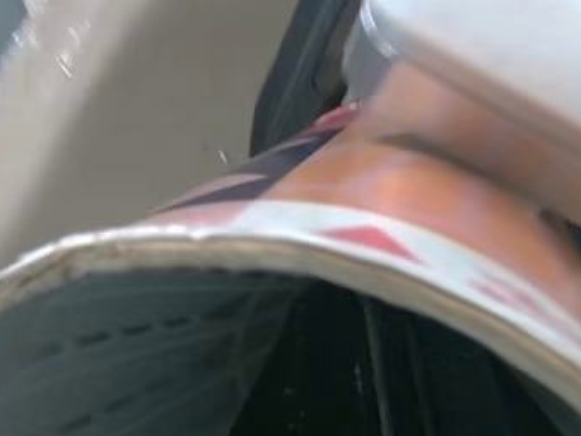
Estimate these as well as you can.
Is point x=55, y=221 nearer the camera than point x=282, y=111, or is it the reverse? Point x=282, y=111.
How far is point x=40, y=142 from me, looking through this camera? 9.4 inches.
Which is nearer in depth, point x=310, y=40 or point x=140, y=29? Point x=310, y=40.
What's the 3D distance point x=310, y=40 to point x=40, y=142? 5.9 inches.
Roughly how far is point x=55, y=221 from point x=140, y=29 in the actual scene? 3.0 inches.
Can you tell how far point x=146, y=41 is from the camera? 9.5 inches.
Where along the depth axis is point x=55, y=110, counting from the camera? 9.5 inches.
